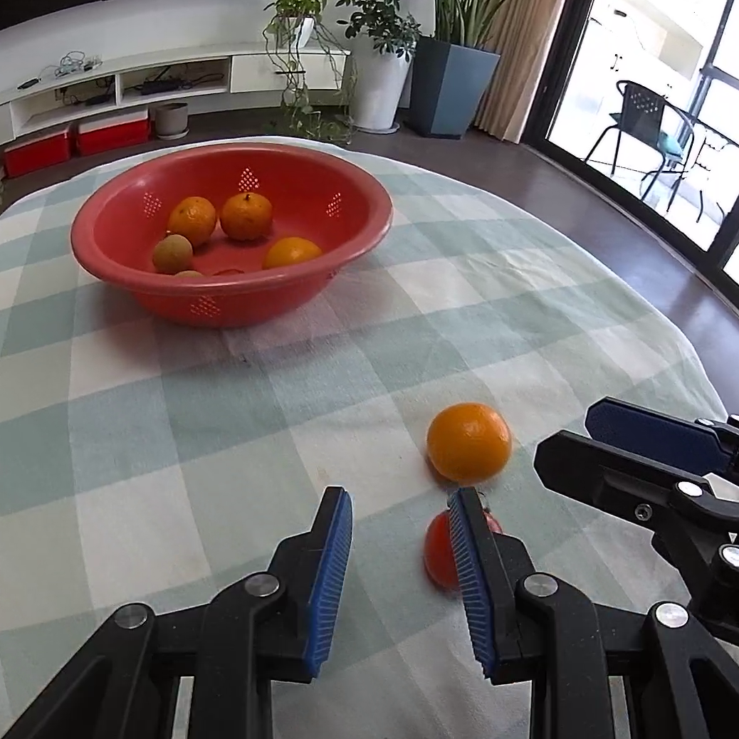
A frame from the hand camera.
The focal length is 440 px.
Input: If the robot picked up the green-white checked cloth seen at (55, 456), would it need to carry it left or right to reach the orange seen at (470, 436)?
Output: right
Input: If the robot picked up the red tomato seen at (438, 549) and carried it to the red bowl seen at (324, 198), would that object end up farther from the camera or closer to it than where it started?
Output: farther
Input: Taking the green-white checked cloth seen at (55, 456) as the starting point, is the red bowl seen at (324, 198) up or down in the frame?
Output: up
